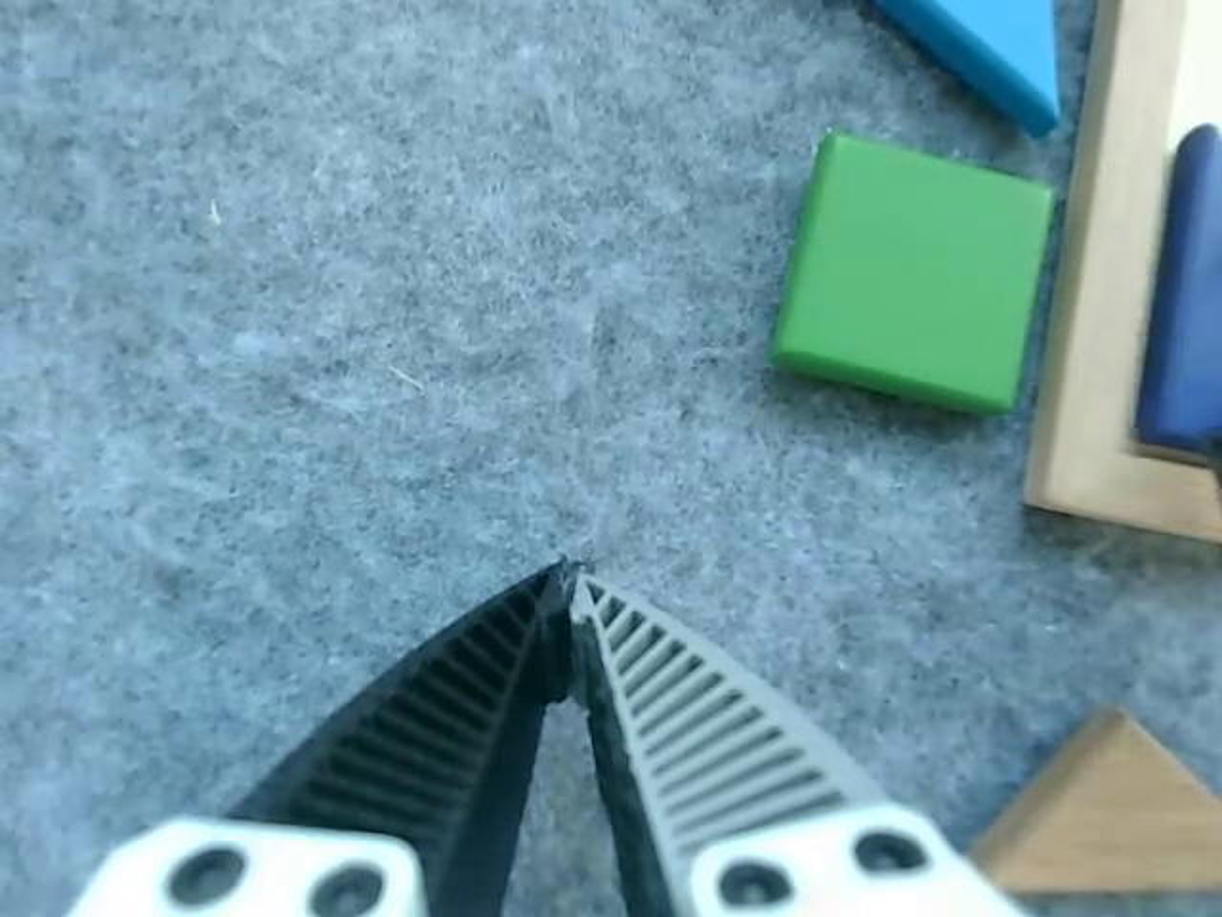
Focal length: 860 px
<question>Horizontal position check: is the green square right or left of the tan triangle in the image?</question>
<answer>Left</answer>
<question>Assuming the tan triangle stays put, should the green square be carried down or up in the picture to reach it?</question>
<answer>Down</answer>
<question>From this view, does the green square appear wider than 20mm? Yes or no?</question>
<answer>Yes</answer>
